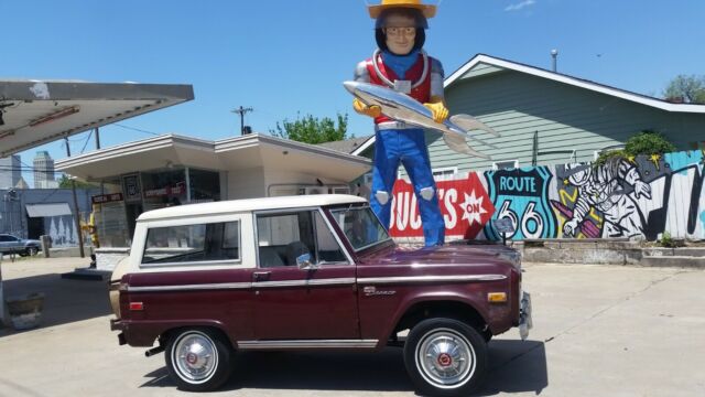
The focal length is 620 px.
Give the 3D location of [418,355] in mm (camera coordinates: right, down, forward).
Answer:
(546, 1309, 5133)

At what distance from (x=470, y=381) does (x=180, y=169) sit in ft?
35.9

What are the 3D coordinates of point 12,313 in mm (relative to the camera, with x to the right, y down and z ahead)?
(-5493, 1861, 9953)

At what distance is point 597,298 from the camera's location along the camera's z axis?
29.9ft

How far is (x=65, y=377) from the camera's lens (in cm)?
673

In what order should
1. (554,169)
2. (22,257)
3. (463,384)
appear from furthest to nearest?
(22,257), (554,169), (463,384)

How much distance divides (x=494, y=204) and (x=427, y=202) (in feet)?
16.9

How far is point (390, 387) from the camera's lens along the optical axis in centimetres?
553

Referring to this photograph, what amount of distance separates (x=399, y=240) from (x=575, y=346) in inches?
378

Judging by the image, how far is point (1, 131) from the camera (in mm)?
13625

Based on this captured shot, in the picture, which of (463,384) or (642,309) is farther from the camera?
(642,309)

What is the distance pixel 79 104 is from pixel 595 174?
10635mm

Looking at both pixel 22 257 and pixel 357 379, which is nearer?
pixel 357 379

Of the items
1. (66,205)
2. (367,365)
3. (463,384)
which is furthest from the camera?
(66,205)

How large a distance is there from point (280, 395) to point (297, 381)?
0.45 meters

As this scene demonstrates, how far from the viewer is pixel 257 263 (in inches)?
223

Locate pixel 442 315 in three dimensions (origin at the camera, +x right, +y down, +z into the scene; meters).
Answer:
(0.77, 1.00, 5.25)

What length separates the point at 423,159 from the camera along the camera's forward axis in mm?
10359

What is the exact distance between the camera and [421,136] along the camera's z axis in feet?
34.1

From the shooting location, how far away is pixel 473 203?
50.2 ft

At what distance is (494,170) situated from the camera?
53.3 feet

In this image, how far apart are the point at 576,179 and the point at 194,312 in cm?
1048

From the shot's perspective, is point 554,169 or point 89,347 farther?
point 554,169
